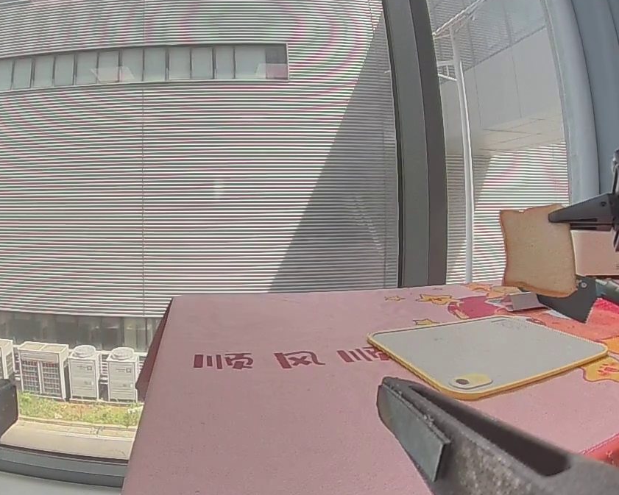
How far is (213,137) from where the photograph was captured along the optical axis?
1.119m

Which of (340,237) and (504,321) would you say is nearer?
(504,321)

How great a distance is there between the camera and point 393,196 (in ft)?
4.269

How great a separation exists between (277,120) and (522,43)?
1061mm

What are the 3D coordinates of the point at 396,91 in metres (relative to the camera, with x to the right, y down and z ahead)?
(0.300, -0.493, 1.228)

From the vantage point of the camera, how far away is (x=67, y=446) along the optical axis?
1073 millimetres

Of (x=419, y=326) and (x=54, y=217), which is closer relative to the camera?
(x=419, y=326)

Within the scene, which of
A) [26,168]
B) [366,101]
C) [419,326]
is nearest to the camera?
[419,326]

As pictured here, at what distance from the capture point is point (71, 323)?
3.536 ft

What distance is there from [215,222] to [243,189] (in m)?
0.134

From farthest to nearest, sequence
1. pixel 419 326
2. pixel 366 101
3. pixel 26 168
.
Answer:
pixel 366 101
pixel 26 168
pixel 419 326

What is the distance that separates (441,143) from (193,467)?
1.102m

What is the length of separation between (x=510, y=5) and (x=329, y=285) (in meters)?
1.314

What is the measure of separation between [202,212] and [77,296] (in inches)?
19.32

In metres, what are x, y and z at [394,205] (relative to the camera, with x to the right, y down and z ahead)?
(0.281, -0.134, 1.306)

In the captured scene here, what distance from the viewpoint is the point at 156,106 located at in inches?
41.60

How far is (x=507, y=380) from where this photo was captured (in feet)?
1.250

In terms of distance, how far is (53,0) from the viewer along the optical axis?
2.968ft

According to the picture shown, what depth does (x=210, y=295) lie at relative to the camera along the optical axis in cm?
71.8

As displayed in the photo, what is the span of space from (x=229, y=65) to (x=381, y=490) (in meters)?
1.160

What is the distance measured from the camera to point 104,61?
0.988 m

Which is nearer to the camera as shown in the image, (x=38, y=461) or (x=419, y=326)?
(x=419, y=326)

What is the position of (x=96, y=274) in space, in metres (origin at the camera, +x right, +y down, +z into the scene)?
(-0.651, 0.098, 1.081)
